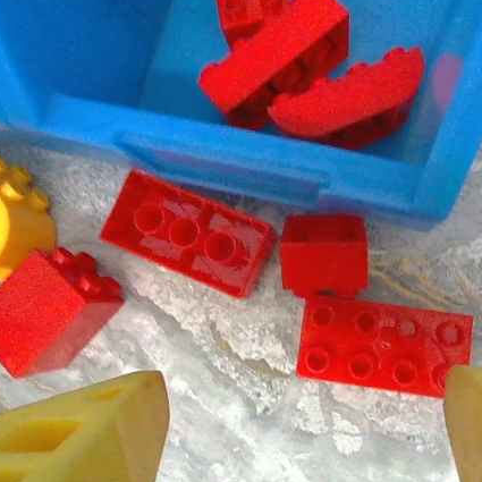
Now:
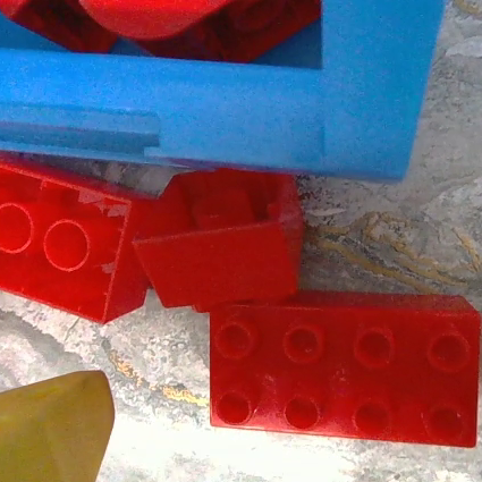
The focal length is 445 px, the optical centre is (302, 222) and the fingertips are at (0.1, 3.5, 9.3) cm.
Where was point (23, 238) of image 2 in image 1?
[191, 240]
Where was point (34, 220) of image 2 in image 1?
[201, 230]
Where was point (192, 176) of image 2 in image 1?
[299, 215]
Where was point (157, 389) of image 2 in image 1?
[244, 361]
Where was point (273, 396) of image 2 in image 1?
[343, 356]
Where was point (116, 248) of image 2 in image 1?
[253, 252]
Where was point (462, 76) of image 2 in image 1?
[466, 181]
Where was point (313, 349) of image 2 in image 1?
[371, 327]
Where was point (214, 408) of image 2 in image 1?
[305, 360]
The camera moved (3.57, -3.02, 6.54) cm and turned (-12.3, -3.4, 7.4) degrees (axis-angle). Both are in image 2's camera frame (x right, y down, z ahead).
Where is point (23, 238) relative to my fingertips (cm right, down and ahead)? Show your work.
In image 1: (191, 240)
Lens distortion: small
With the camera's turn undone = (191, 240) rotated by (12.3, 3.4, -7.4) degrees = (215, 157)
Parallax in x = 215 - 23 = 192 px
Pixels from centre = 215 - 302 = -87 px
Depth = (focal length * move right - pixels from centre * move ahead) / parallax = (445 * 3.57 - (-87) * 6.54) / 192 = (1588.65 - (-568.98)) / 192 = 2157.63 / 192 = 11.2 cm
Right of the camera = (x - centre x) * depth / focal length = (23 - 302) * 11.2 / 445 = -7.0 cm
Down from the camera = (y - centre y) * depth / focal length = (238 - 222) * 11.2 / 445 = 0.4 cm
Offset = (right, down, depth) - fingertips = (-7.0, 0.4, 11.2) - (0.1, 3.5, 9.3) = (-7.1, -3.1, 1.9) cm
Would the fingertips close on that exact spot? no
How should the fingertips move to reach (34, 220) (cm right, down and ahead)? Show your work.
In image 1: (201, 230)
Lens distortion: small
With the camera's turn undone = (201, 230) rotated by (12.3, 3.4, -7.4) degrees = (223, 145)
Parallax in x = 223 - 34 = 189 px
Pixels from centre = 223 - 302 = -79 px
Depth = (focal length * move right - pixels from centre * move ahead) / parallax = (445 * 3.57 - (-79) * 6.54) / 189 = (1588.65 - (-516.66)) / 189 = 2105.31 / 189 = 11.1 cm
Right of the camera = (x - centre x) * depth / focal length = (34 - 302) * 11.1 / 445 = -6.7 cm
Down from the camera = (y - centre y) * depth / focal length = (220 - 222) * 11.1 / 445 = 0.0 cm
Offset = (right, down, depth) - fingertips = (-6.7, 0.0, 11.1) - (0.1, 3.5, 9.3) = (-6.8, -3.5, 1.8) cm
Would the fingertips close on that exact spot? no
